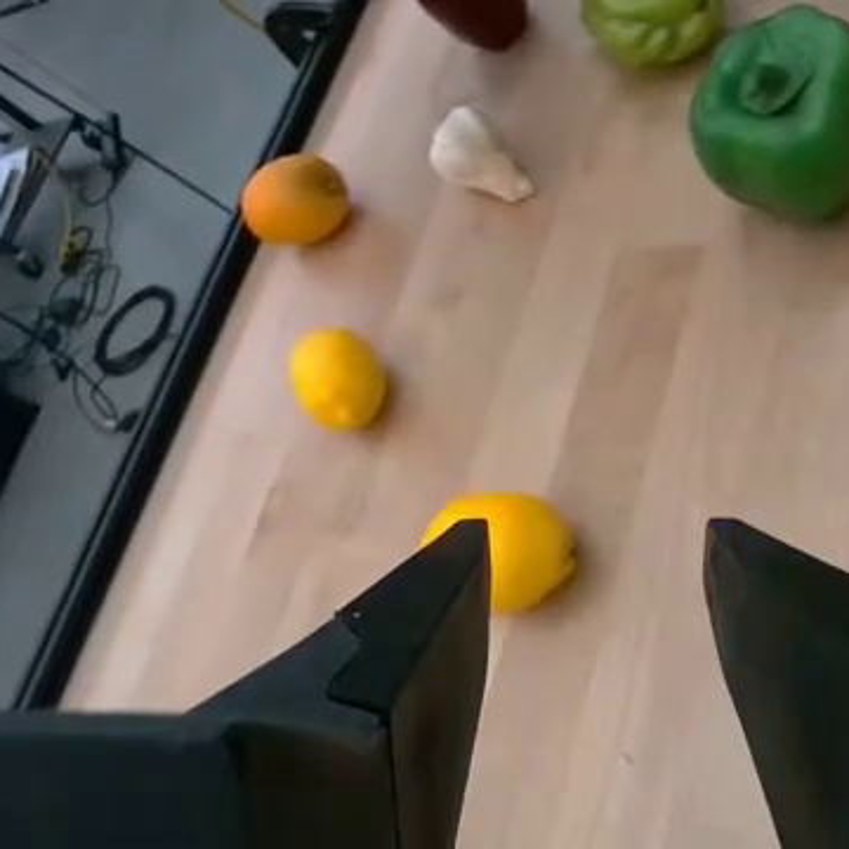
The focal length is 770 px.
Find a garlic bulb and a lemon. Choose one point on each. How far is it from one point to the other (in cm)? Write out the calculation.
Garlic bulb: pixel (470, 161), depth ≈ 45.0 cm
Lemon: pixel (529, 531), depth ≈ 32.7 cm
Offset across the image ≈ 20.5 cm
Depth offset = 45.0 - 32.7 = 12.3 cm
Distance = √(offset across the image² + depth offset²) = √(20.5² + 12.3²) = 23.9 cm
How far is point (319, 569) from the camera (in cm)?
42.5
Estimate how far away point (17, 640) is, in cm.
198.5
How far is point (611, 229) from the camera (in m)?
0.420
